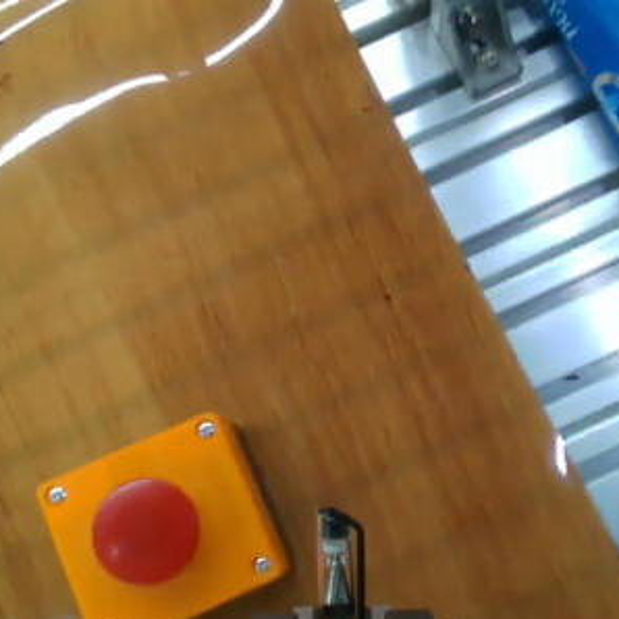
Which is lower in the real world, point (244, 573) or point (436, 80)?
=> Point (436, 80).
